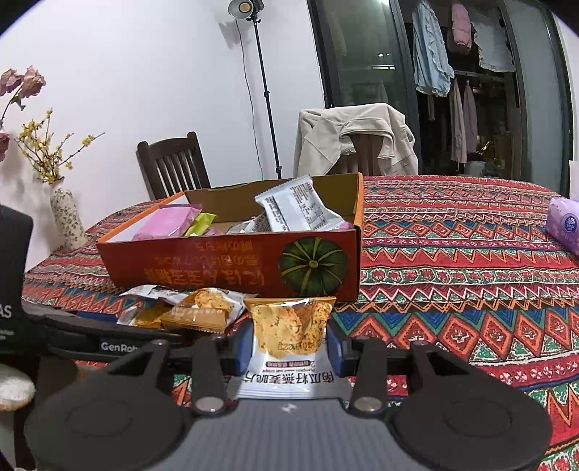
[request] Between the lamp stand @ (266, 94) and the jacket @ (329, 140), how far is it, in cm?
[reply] 85.2 cm.
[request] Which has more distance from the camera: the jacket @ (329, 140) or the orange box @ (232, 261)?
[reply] The jacket.
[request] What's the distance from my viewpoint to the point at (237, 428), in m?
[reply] 0.048 m.
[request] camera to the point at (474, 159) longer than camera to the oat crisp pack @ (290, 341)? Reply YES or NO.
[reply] YES.
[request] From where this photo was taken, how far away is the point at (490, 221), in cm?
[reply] 33.9 cm.
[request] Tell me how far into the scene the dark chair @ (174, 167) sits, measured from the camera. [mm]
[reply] 1059 mm.
